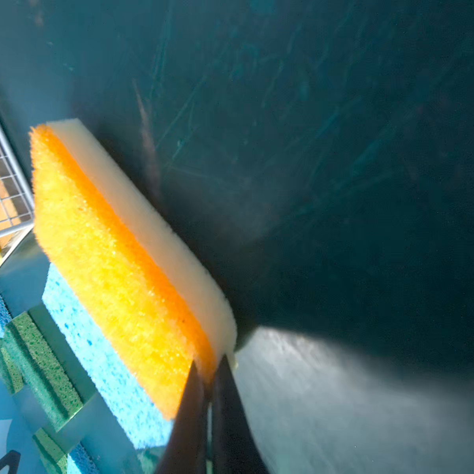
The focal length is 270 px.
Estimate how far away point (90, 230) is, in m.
0.100
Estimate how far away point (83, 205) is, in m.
0.097
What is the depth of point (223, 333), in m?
0.088
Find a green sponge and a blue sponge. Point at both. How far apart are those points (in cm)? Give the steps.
Green sponge: at (34, 358), depth ≈ 28.1 cm
Blue sponge: at (147, 428), depth ≈ 15.3 cm
Offset across the image ≈ 14.8 cm
Depth offset = 28.1 − 15.3 = 12.8 cm
Straight-line distance = √(offset across the image² + depth offset²) = √(14.8² + 12.8²) = 19.6 cm
